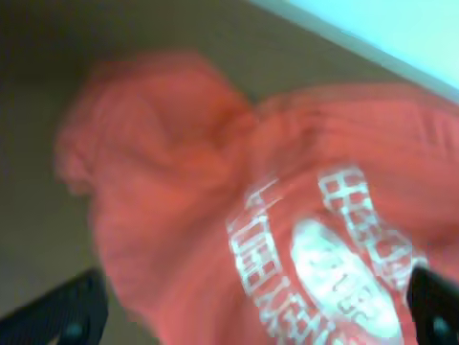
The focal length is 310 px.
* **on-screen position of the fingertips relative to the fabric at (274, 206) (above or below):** Below.
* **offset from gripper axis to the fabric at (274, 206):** Right: 1.4 cm, down: 9.1 cm.
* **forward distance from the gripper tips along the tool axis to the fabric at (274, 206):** 18.8 cm.
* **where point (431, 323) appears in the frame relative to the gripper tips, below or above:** Below.
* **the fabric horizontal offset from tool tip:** Right: 1.4 cm.
